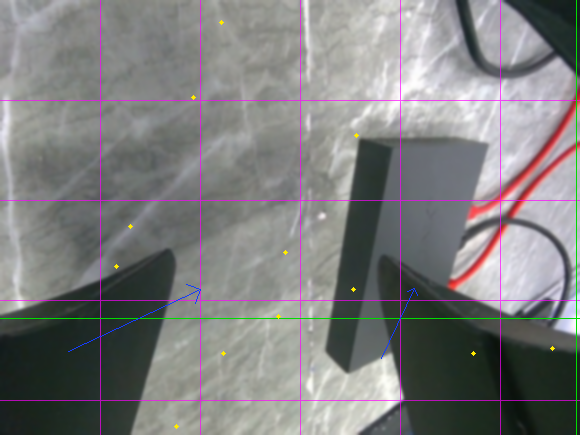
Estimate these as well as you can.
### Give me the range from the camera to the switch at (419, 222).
22.5 cm.

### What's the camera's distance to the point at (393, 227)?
21.2 cm.

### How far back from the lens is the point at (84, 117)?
12.7 cm.

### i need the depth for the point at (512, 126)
29.9 cm.

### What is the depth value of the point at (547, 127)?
33.7 cm.

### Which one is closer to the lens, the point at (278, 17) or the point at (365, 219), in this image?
The point at (278, 17).

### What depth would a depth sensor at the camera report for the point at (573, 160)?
40.3 cm.

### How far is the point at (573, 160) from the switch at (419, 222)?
31.0 cm.

